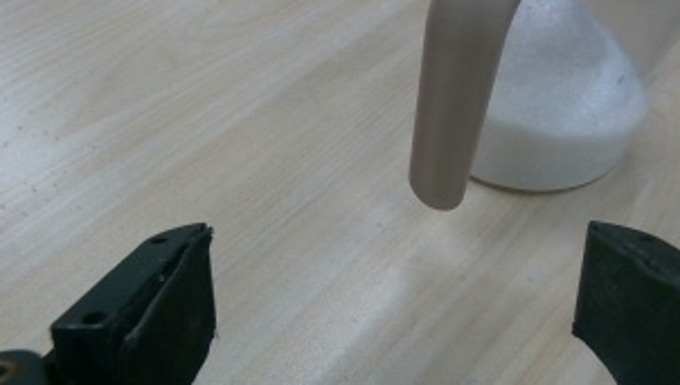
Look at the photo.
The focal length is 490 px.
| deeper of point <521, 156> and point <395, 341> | point <521, 156> |
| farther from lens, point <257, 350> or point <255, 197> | point <255, 197> |
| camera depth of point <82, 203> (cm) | 18.5 |
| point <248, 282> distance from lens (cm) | 15.9 |
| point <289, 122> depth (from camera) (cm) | 20.7 |
